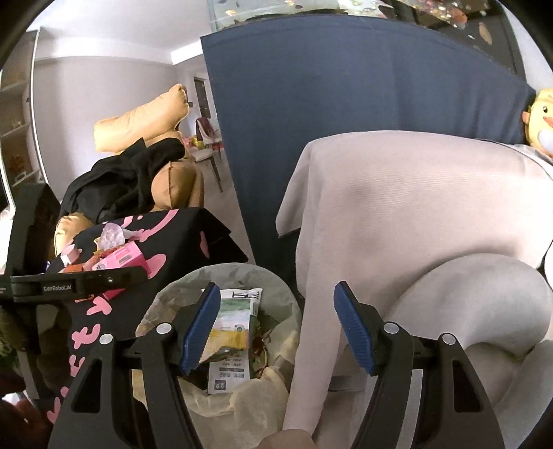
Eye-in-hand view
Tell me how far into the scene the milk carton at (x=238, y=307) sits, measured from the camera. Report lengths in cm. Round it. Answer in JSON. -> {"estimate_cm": 26}
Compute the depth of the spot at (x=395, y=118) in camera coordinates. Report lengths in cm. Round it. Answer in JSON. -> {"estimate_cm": 33}
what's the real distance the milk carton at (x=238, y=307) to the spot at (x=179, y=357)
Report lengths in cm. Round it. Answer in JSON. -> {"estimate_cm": 21}
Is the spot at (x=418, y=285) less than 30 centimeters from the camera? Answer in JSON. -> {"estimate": true}
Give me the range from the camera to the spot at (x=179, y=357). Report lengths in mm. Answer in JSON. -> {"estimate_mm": 61}
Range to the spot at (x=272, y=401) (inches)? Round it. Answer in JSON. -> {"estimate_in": 6}
